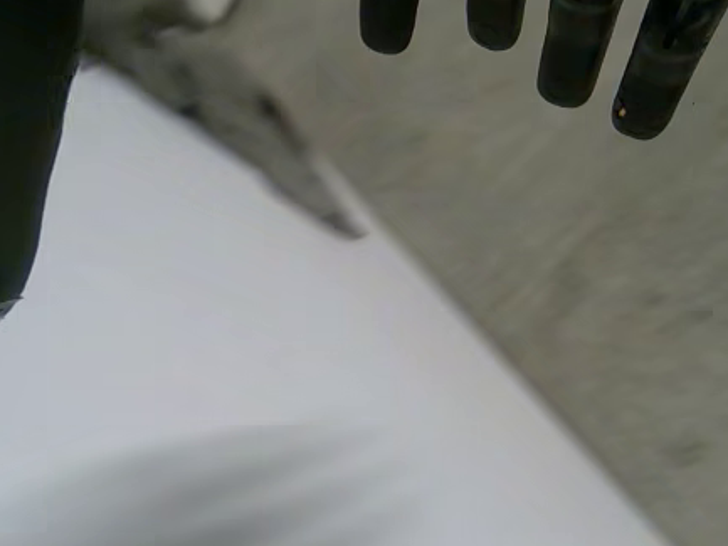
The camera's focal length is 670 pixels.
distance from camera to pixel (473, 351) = 64.4cm
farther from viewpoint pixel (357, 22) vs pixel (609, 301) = pixel (357, 22)
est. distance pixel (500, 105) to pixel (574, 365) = 27.8cm
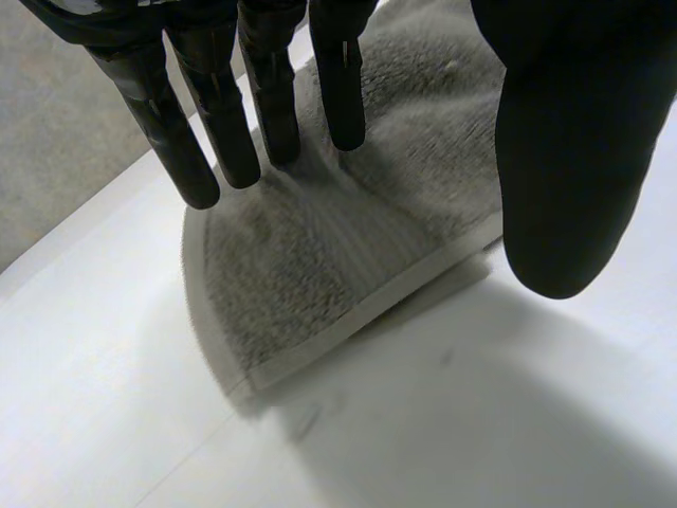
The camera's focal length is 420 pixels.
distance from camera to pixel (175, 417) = 18.6cm
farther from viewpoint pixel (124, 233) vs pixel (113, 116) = pixel (113, 116)
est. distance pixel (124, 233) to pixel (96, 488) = 25.6cm
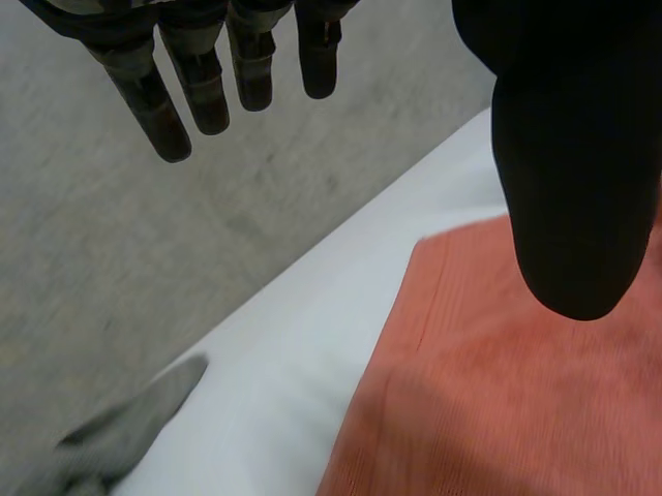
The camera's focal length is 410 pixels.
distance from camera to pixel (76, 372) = 53.9cm
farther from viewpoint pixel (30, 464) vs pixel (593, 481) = pixel (30, 464)
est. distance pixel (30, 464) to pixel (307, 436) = 24.5cm
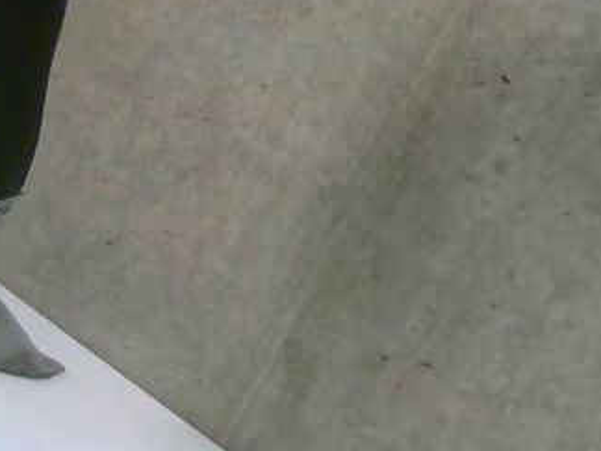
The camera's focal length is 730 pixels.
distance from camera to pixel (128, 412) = 70.0cm
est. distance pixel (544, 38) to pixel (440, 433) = 36.0cm
